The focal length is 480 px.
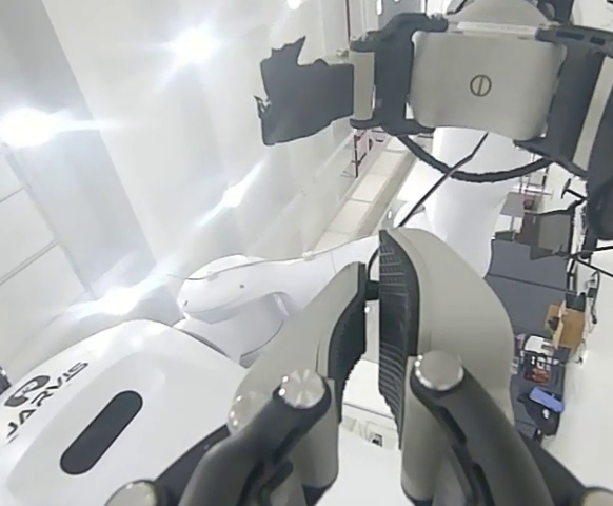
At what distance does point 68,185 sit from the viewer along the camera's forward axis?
14.897ft

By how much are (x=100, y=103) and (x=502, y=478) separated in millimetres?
5144

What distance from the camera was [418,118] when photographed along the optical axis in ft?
0.662

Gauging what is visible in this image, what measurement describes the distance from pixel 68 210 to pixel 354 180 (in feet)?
14.492

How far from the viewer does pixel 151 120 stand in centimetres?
507.1

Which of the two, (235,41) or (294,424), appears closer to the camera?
(294,424)

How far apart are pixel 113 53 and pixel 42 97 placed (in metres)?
0.790

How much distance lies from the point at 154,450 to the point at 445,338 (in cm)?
34.3

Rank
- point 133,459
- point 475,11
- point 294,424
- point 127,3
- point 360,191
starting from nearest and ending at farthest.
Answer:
point 294,424
point 475,11
point 133,459
point 127,3
point 360,191

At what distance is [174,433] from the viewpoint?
38.3 cm

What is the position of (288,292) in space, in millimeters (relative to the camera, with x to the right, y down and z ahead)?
(-16, 48, 572)

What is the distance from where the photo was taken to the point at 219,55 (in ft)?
18.374

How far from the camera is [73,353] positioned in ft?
1.471

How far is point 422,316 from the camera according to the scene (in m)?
0.093

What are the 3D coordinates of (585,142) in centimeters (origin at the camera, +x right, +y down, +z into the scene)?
(10.3, -4.1, 16.0)

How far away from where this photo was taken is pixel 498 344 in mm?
89

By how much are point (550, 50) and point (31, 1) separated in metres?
4.932

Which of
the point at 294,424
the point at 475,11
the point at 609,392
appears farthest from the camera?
the point at 609,392

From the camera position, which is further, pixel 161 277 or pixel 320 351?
pixel 161 277

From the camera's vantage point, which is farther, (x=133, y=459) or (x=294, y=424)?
(x=133, y=459)

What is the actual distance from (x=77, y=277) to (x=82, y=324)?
470mm

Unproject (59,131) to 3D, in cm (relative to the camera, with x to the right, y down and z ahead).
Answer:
(-208.1, -104.7, 440.7)

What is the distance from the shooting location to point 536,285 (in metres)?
4.000
